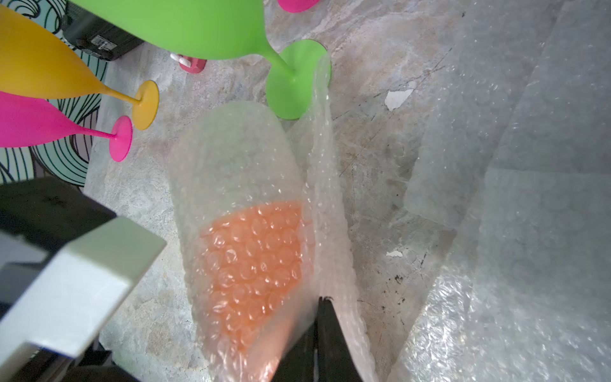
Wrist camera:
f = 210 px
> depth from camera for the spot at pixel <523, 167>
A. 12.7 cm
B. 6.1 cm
A. 12.7 cm
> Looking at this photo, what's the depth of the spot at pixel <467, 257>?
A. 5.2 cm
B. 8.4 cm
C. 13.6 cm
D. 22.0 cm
C. 13.6 cm
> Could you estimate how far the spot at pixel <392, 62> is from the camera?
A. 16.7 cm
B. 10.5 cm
A. 16.7 cm
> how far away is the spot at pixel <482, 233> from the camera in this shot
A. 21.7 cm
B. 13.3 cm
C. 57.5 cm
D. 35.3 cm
B. 13.3 cm
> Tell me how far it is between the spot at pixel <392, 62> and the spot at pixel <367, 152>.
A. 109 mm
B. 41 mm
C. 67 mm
C. 67 mm
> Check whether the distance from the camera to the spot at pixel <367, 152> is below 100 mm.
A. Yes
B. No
B. No
